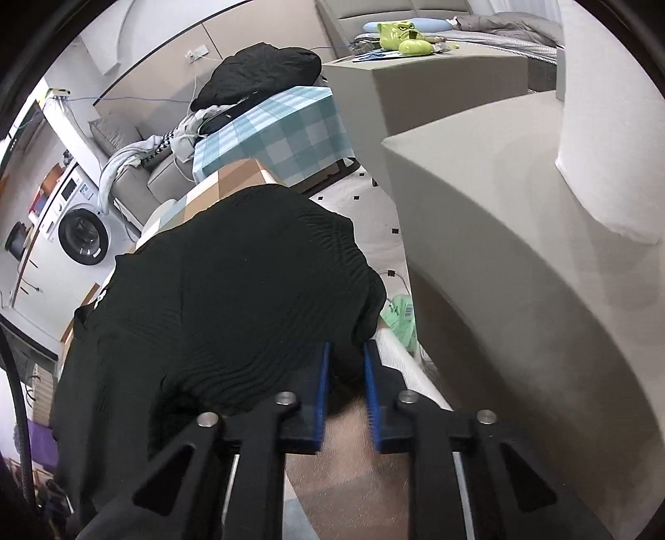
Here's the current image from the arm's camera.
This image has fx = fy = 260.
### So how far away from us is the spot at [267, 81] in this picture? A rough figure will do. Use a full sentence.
The estimated depth of the spot at [267, 81] from the camera is 113 centimeters.

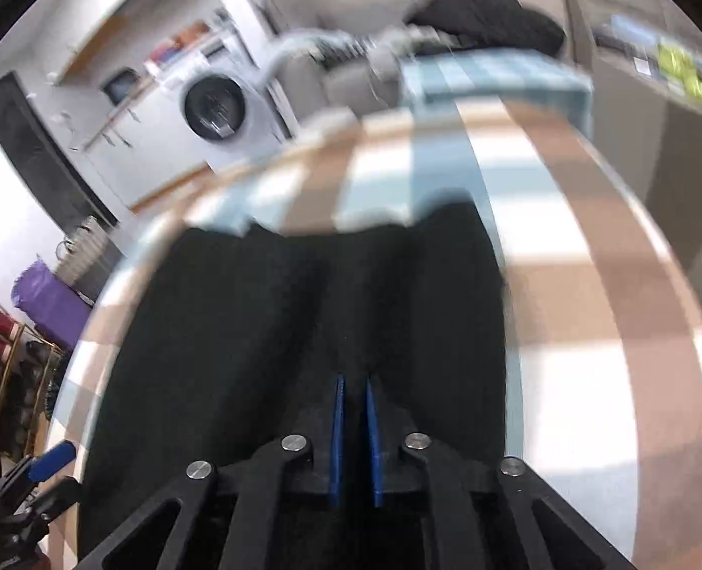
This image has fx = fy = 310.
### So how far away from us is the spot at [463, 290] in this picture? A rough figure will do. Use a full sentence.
The estimated depth of the spot at [463, 290] from the camera is 18 centimeters.

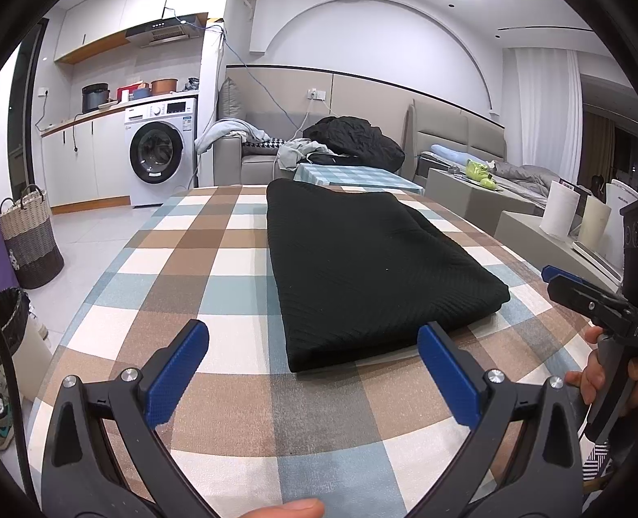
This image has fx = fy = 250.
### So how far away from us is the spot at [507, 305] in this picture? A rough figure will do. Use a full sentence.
The estimated depth of the spot at [507, 305] from the camera is 31 centimeters.

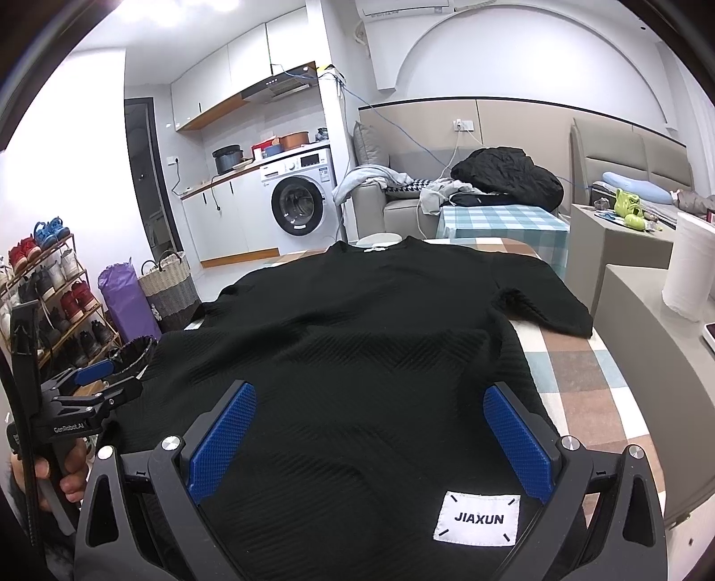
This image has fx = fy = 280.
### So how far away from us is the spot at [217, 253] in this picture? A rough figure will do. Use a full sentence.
The estimated depth of the spot at [217, 253] from the camera is 291 centimeters.

